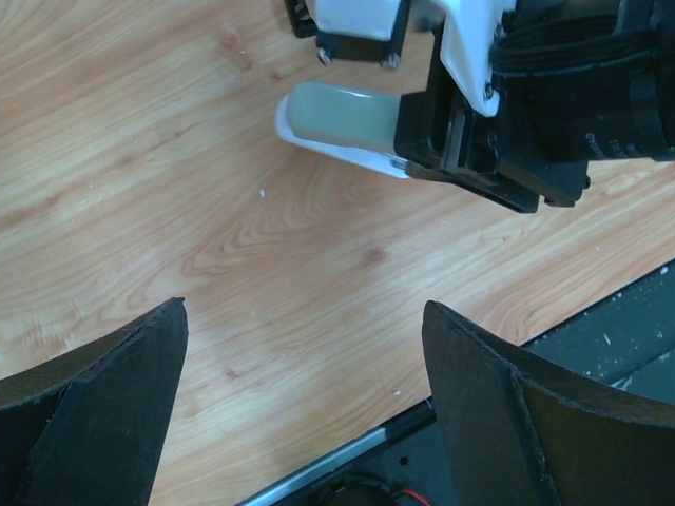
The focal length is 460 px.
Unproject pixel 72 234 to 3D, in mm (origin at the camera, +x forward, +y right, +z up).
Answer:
(290, -176, 12)

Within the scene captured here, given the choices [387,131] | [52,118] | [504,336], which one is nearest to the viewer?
[387,131]

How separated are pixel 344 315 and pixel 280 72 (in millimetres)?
175

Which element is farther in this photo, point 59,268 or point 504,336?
point 504,336

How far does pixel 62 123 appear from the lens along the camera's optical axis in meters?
0.284

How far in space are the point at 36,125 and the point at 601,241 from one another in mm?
414

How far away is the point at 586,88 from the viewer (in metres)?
0.147

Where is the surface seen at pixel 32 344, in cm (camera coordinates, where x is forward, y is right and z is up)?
(29.0, -20.5, -6.1)

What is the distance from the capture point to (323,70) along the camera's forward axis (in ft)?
1.029

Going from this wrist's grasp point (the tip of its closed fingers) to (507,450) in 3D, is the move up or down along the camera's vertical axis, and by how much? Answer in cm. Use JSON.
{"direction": "down", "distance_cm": 1.9}

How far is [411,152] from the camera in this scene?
0.541ft

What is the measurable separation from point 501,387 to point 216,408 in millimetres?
267

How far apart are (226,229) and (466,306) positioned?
18.5cm

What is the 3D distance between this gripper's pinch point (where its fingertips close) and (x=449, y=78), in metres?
0.092

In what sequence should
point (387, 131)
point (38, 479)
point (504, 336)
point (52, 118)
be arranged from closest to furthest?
point (38, 479) < point (387, 131) < point (52, 118) < point (504, 336)

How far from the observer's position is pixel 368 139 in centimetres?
24.6

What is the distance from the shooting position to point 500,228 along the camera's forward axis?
0.347m

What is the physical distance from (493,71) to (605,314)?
28.8 centimetres

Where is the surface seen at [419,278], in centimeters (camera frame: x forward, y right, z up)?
(33.8, 5.9, -1.9)

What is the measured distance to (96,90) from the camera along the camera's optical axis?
0.286 meters

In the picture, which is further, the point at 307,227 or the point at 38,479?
the point at 307,227

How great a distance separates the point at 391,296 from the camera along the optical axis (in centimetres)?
33.5

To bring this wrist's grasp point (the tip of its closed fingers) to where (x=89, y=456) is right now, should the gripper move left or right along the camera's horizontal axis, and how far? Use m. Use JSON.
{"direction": "left", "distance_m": 0.033}

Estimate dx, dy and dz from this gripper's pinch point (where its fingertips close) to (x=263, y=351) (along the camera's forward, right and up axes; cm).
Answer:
(17.1, -4.2, -5.1)

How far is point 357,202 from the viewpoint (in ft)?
1.066

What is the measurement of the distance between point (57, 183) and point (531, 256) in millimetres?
340

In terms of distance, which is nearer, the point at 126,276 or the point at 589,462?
the point at 589,462
